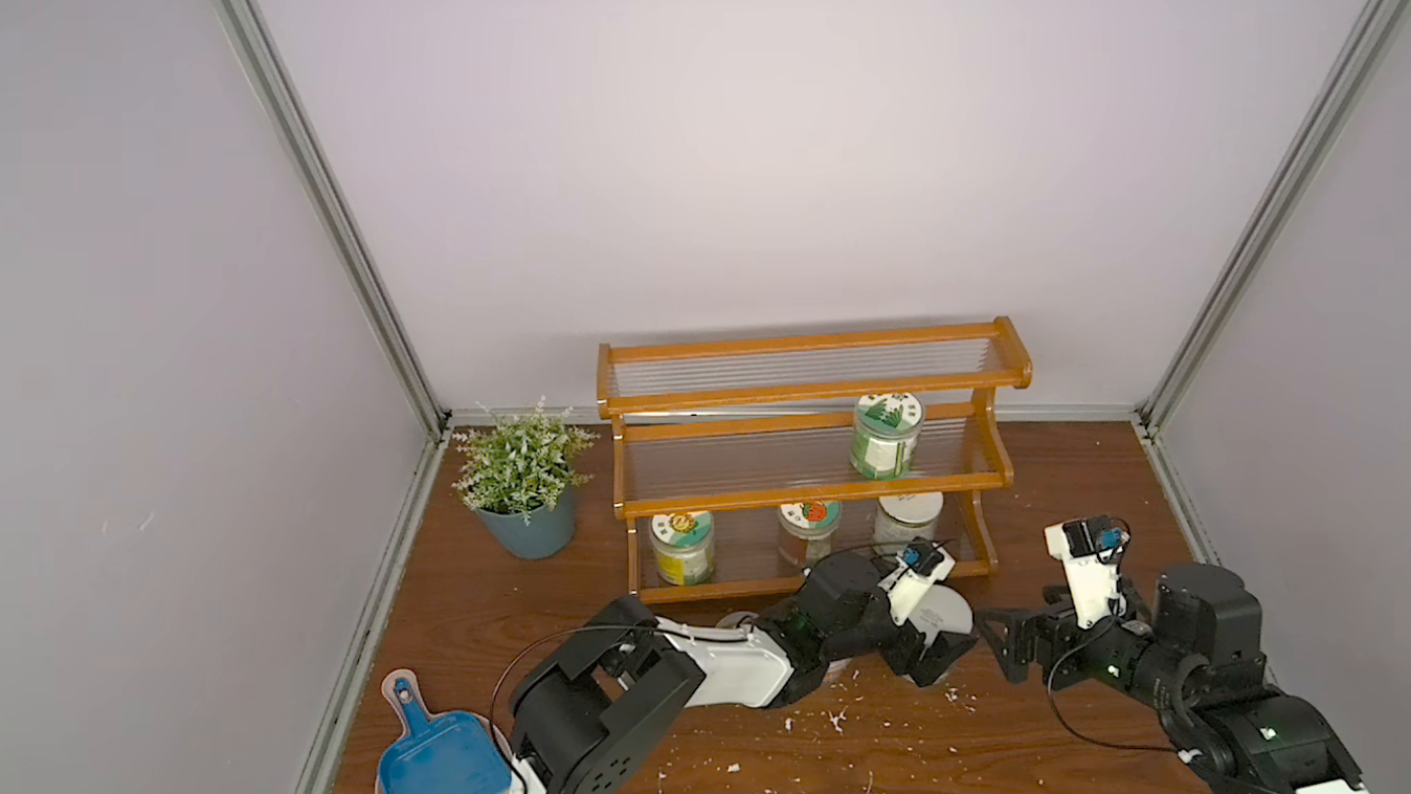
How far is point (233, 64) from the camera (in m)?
0.83
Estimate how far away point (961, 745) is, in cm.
89.2
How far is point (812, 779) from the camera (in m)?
0.86
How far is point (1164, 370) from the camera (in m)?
1.20
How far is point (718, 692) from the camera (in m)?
0.61
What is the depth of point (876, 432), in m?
0.90
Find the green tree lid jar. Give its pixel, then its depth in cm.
(883, 438), 90.4 cm
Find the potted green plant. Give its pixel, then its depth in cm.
(520, 476), 96.5 cm
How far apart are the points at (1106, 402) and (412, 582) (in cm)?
113.5
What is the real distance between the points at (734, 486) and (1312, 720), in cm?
59.3
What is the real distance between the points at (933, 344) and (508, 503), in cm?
57.2
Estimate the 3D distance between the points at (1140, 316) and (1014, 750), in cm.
65.3
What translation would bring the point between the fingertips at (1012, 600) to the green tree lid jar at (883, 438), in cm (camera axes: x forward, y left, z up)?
15.8, 9.9, 16.9
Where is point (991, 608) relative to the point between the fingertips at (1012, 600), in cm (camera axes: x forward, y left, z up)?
-5.2, 3.7, 0.1
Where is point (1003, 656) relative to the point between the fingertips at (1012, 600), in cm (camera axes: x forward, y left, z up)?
-6.7, 3.2, -3.9
